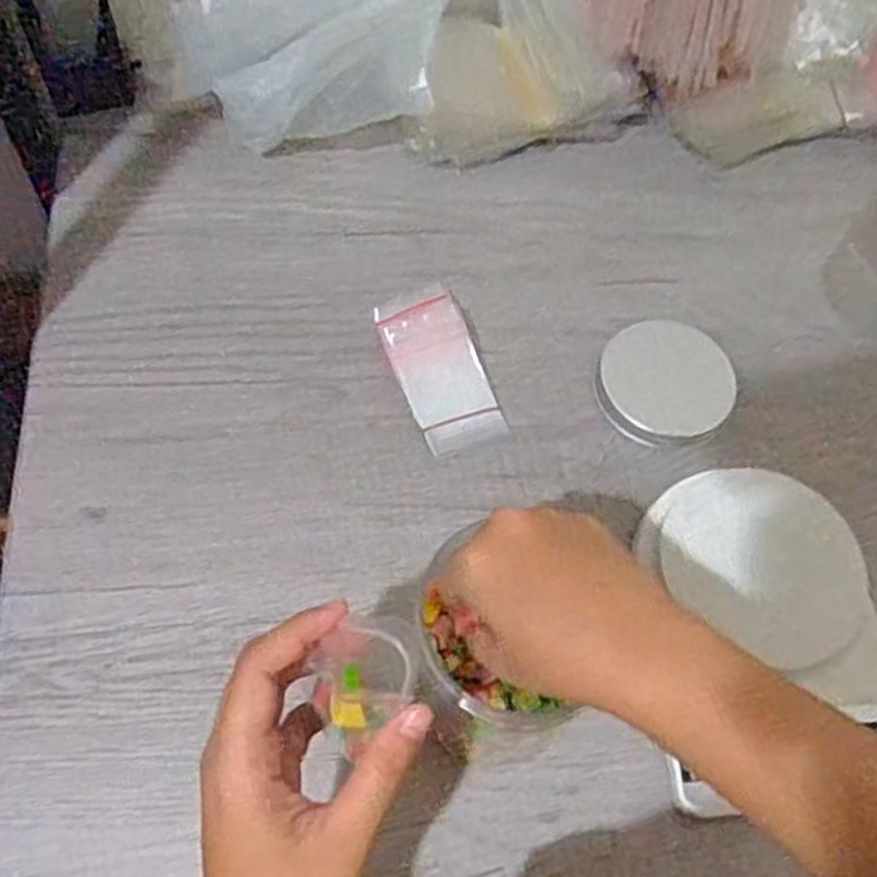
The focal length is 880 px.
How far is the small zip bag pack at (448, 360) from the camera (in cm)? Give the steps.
Edges: (409, 295), (469, 448)
Actual size ≈ 10.4 cm
Size in the image = √((469 - 409)² + (448 - 295)²) = 164 px
Distance from the camera = focal length × actual size / size in the image = 880 × 10.4 / 164 = 55.8 cm
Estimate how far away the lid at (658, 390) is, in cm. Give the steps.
Edges: (596, 382), (737, 382)
Actual size ≈ 9.0 cm
Size in the image = 737 - 596 = 141 px
Distance from the camera = focal length × actual size / size in the image = 880 × 9.0 / 141 = 56.2 cm
